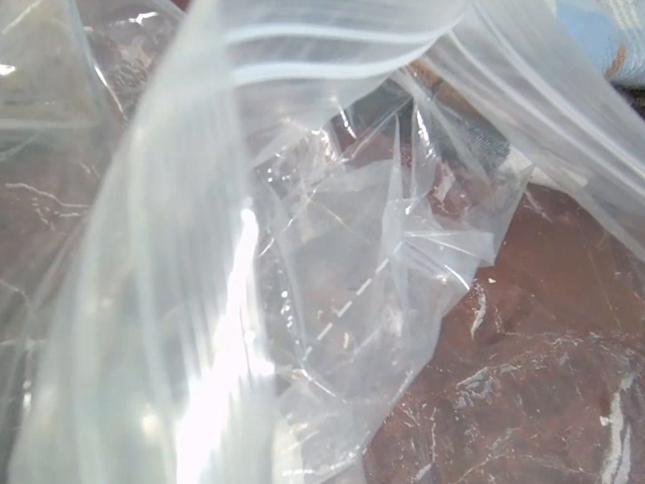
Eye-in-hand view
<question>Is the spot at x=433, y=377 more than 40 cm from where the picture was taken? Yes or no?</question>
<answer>no</answer>
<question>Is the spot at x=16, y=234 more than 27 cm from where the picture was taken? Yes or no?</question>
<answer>no</answer>
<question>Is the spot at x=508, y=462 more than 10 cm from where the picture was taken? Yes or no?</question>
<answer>yes</answer>
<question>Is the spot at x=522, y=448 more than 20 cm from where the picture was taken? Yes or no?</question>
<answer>yes</answer>
